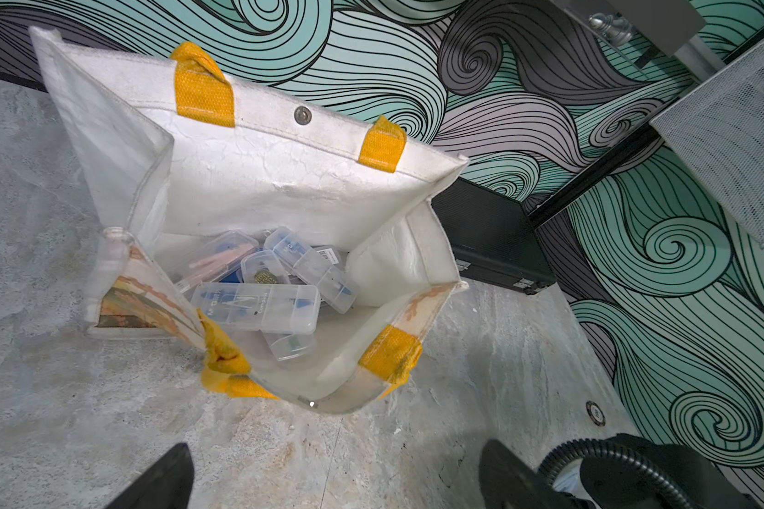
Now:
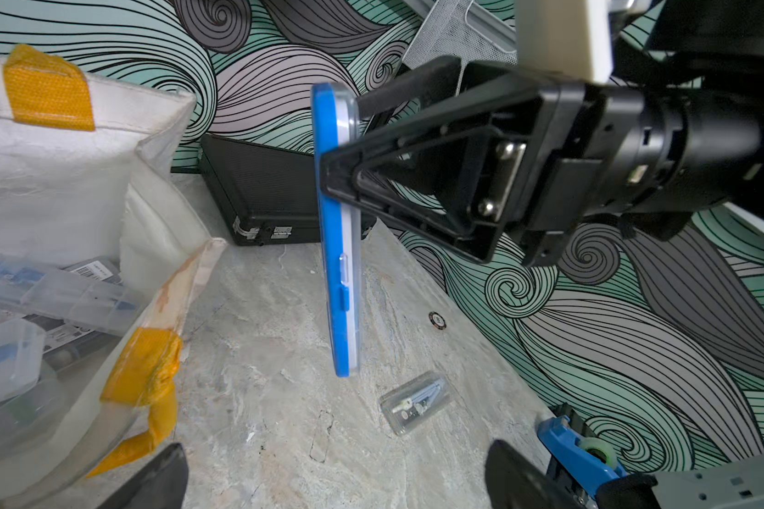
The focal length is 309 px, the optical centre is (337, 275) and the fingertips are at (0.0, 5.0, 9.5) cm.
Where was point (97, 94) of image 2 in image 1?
[406, 150]
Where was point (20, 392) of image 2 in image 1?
[302, 333]
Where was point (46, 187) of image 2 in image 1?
[342, 200]
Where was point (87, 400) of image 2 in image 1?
[345, 358]
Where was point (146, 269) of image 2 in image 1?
[376, 274]
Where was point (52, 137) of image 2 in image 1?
[368, 174]
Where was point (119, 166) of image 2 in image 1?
[391, 197]
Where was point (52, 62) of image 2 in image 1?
[393, 128]
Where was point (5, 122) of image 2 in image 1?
[351, 162]
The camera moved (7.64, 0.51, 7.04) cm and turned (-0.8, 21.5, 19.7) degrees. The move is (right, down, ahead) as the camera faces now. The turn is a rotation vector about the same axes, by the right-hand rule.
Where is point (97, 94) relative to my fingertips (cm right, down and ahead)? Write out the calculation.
Same point in image 1: (406, 150)
Lens distortion: small
Corrected for the turn = (406, 150) rotated by (0.8, -21.5, -19.7) degrees = (243, 147)
Shift in x = 243 - 97 = 146 px
Pixels from centre = 243 - 337 = -94 px
Depth = (focal length × move right - pixels from centre × move ahead) / shift = (309 × 7.64 - (-94) × 7.04) / 146 = (2360.76 - (-661.76)) / 146 = 3022.52 / 146 = 20.7 cm
Right of the camera ≈ -16.1 cm
Down from the camera ≈ -11.4 cm
From the fingertips = (right, down, depth) - fingertips = (-16.1, -11.4, 20.7) - (0.0, 5.0, 9.5) = (-16.1, -16.4, 11.2) cm
Between the fingers? no
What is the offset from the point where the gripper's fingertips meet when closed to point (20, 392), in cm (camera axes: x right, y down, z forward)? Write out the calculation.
Same point in image 1: (302, 333)
Lens distortion: small
Corrected for the turn = (302, 333) rotated by (0.8, -21.5, -19.7) degrees = (201, 365)
Shift in x = 201 - 20 = 181 px
Pixels from centre = 201 - 337 = -136 px
Depth = (focal length × move right - pixels from centre × move ahead) / shift = (309 × 7.64 - (-136) × 7.04) / 181 = (2360.76 - (-957.44)) / 181 = 3318.2 / 181 = 18.3 cm
Right of the camera ≈ -18.8 cm
Down from the camera ≈ 6.5 cm
From the fingertips = (right, down, depth) - fingertips = (-18.8, 6.5, 18.3) - (0.0, 5.0, 9.5) = (-18.8, 1.5, 8.8) cm
Between the fingers? no
